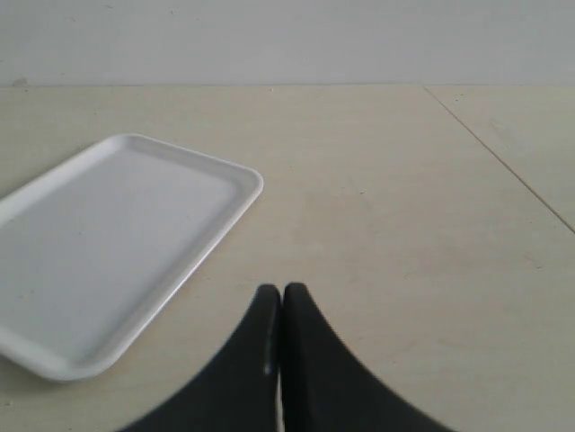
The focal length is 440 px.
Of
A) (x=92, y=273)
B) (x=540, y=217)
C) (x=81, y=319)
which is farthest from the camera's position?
(x=540, y=217)

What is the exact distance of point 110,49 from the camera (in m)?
0.596

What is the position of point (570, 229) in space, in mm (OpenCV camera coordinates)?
(268, 29, 421)

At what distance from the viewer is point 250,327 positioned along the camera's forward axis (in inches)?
3.59

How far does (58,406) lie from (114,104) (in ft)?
1.345

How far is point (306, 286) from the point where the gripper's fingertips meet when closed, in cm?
22.5

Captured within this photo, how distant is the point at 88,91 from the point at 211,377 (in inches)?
24.16

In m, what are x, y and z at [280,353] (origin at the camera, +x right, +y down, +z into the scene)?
(-0.001, 0.034, 0.098)

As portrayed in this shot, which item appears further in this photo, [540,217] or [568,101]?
[568,101]

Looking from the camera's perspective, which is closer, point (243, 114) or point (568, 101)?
point (243, 114)

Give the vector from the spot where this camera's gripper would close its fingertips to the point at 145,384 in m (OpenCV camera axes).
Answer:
(-0.084, 0.081, 0.150)

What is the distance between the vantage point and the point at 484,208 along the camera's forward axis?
0.440 meters

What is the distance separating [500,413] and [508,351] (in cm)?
5.0

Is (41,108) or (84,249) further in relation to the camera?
(41,108)

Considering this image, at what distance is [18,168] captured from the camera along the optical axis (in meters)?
0.446

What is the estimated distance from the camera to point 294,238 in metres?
0.387

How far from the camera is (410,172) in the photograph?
48.6 centimetres

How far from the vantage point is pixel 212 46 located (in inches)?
24.22

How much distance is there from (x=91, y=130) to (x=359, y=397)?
520mm

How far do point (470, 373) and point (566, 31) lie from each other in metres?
0.622

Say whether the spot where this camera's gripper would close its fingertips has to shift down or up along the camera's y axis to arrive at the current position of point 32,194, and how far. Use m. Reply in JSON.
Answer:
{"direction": "up", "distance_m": 0.035}

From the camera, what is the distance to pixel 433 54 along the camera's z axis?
0.674 meters

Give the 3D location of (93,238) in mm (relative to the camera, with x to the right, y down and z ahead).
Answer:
(-160, 34, 371)

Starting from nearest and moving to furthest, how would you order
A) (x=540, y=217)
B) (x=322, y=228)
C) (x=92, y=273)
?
(x=92, y=273)
(x=322, y=228)
(x=540, y=217)

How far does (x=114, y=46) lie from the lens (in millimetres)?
594

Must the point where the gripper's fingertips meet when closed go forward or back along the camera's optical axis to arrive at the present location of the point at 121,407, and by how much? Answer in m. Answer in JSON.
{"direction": "forward", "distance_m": 0.138}

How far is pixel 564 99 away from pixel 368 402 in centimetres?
77.0
